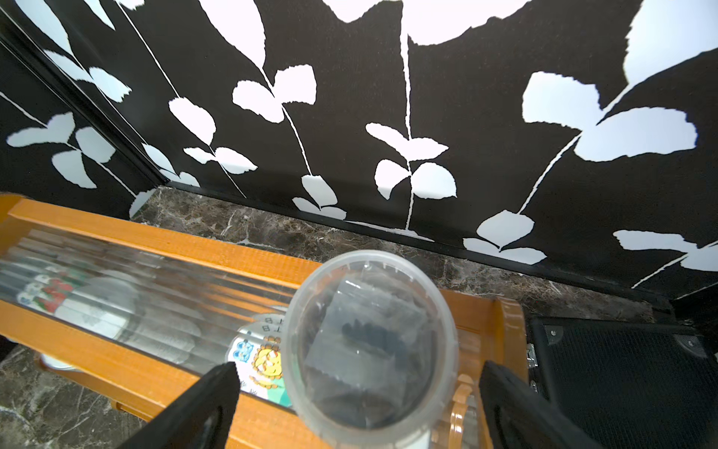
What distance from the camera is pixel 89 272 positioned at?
0.713ft

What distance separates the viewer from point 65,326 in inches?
7.23

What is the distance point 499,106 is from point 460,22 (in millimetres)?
95

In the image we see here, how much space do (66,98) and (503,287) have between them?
95.3 centimetres

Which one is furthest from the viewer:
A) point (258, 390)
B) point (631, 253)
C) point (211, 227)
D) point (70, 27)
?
point (211, 227)

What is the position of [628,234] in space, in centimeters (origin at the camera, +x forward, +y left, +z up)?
(35.7, -38.8, -0.4)

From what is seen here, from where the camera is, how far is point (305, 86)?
353mm

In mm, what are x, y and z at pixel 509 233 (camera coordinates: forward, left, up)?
(440, -269, -4)

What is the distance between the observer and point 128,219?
0.70 metres

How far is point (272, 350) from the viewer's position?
205 mm

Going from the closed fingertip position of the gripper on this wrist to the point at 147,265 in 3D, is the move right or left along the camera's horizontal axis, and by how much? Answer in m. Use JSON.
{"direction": "left", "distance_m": 0.175}

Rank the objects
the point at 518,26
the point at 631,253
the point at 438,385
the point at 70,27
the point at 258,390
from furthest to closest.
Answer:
the point at 70,27
the point at 631,253
the point at 518,26
the point at 258,390
the point at 438,385

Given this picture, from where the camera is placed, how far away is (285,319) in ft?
0.34

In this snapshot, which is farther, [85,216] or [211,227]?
[211,227]

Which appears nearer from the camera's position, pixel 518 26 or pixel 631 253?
pixel 518 26

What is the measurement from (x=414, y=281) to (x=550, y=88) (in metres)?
0.28

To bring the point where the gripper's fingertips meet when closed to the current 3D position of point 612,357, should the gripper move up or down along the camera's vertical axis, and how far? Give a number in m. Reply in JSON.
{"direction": "down", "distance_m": 0.101}

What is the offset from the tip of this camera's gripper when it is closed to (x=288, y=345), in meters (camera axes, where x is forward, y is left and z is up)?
(0.002, 0.027, 0.009)

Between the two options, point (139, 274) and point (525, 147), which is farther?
point (525, 147)

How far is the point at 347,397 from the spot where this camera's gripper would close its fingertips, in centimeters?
0.9

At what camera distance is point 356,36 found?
0.28 m

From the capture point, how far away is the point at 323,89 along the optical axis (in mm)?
345

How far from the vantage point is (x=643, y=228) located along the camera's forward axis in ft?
1.12

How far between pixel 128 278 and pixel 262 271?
0.400 ft

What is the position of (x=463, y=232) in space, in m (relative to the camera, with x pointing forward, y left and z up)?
(0.481, -0.206, -0.003)

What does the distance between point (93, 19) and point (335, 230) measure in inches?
19.58

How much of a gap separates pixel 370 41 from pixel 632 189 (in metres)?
0.36
